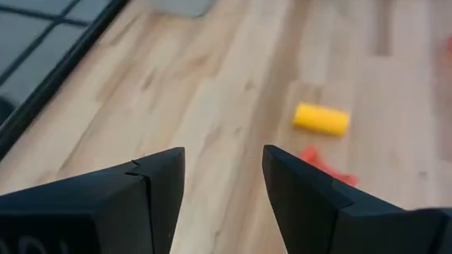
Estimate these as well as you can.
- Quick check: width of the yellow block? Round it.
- Roughly 3 cm.
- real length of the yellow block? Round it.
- My estimate is 6 cm.
